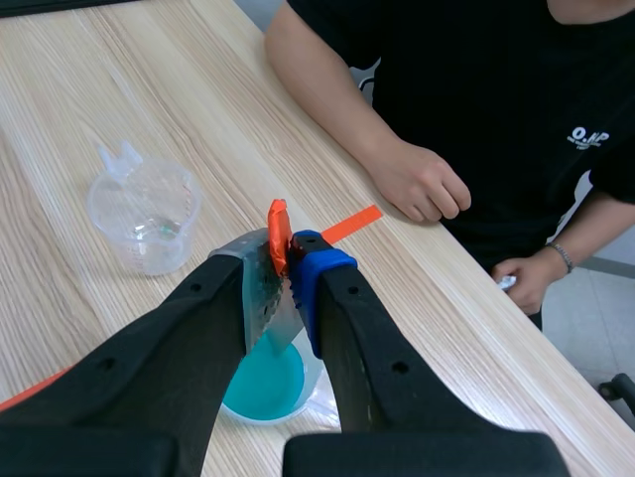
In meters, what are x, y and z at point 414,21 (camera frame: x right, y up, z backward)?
(0.116, 0.275, -0.493)

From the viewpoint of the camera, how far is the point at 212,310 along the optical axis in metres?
0.086

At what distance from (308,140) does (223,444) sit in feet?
1.246

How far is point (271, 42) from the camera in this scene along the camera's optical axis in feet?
1.840

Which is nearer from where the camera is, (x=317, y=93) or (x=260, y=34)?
(x=317, y=93)

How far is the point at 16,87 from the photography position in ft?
1.575

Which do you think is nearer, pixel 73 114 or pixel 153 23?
pixel 73 114

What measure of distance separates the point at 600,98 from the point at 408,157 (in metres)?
0.231

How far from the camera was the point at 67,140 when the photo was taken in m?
0.458

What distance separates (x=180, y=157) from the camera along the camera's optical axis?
0.482 m

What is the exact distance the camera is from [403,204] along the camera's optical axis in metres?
0.495

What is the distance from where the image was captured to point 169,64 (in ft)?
1.835

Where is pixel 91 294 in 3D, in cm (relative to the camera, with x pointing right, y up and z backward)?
(-22.7, -5.7, -37.6)

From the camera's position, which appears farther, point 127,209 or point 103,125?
point 103,125

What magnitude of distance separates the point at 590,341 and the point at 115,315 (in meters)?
1.459

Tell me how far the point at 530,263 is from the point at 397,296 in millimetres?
322

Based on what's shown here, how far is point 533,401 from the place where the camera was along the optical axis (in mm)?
424

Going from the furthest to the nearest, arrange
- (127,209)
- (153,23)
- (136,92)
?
(153,23), (136,92), (127,209)

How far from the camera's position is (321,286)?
0.097 metres

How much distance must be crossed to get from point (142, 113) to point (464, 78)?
0.421 meters

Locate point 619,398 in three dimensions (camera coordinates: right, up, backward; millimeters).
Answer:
(912, -500, -1180)

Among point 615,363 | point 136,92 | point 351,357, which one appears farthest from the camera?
point 615,363

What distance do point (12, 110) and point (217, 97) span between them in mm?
245
